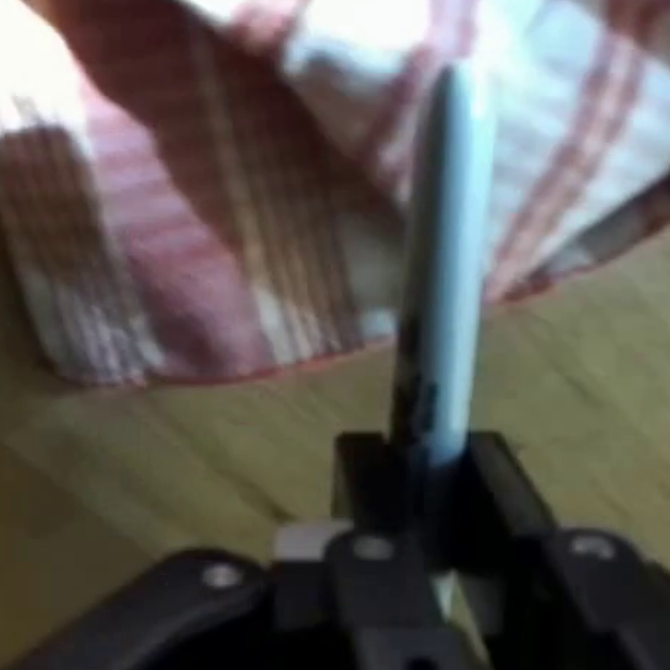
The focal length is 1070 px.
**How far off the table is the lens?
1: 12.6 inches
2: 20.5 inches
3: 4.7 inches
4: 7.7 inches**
4

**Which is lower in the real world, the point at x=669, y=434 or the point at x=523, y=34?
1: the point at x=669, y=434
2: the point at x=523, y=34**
1

